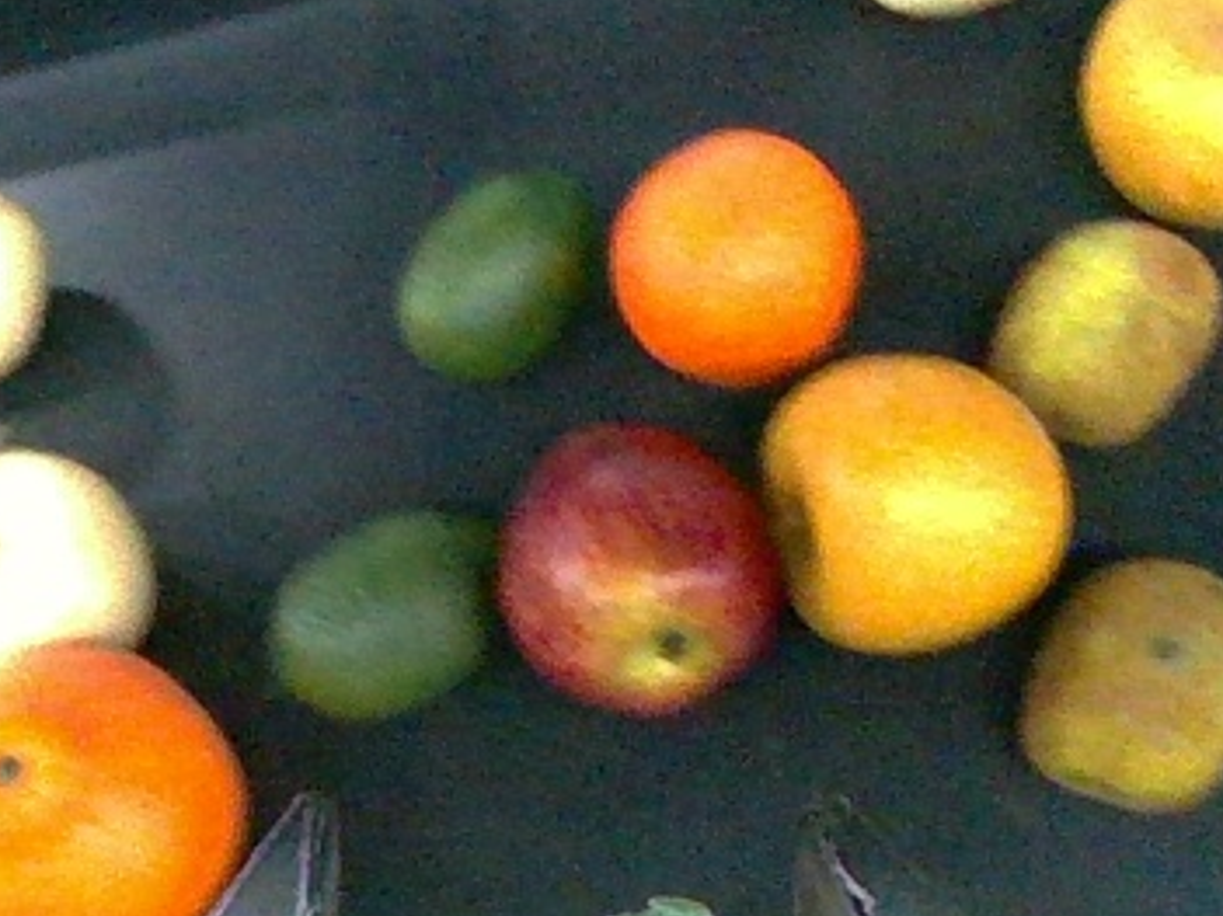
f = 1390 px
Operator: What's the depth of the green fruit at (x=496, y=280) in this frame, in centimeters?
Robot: 45 cm
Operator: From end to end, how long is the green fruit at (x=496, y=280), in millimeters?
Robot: 78 mm
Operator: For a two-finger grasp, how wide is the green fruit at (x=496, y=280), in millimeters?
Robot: 56 mm
